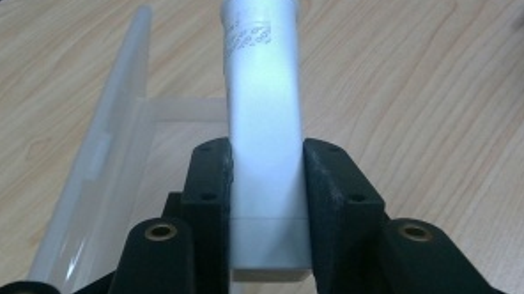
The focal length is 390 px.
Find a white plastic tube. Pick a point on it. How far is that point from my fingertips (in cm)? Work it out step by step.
Where the fingertips would meet: at (263, 185), depth: about 11.4 cm
White plastic tube: at (269, 248), depth: about 9.1 cm
Forward = object depth - fingertip depth = 9.1 - 11.4 = -2.3 cm
Right of the fingertips: about 0.0 cm
Down from the fingertips: about 1.4 cm
Total distance = sqrt(forward^2 + right^2 + down^2) = sqrt((-2.3)^2 + 0.0^2 + 1.4^2) = 2.7 cm
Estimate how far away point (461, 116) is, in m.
0.220
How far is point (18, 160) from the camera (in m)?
0.253
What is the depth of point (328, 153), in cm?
9.6
